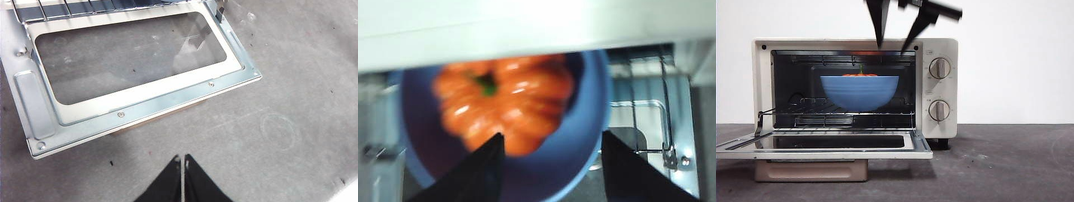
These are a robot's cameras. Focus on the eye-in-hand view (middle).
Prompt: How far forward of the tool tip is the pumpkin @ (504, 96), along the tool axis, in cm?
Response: 5.8cm

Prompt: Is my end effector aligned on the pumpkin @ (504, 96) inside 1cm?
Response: Nope

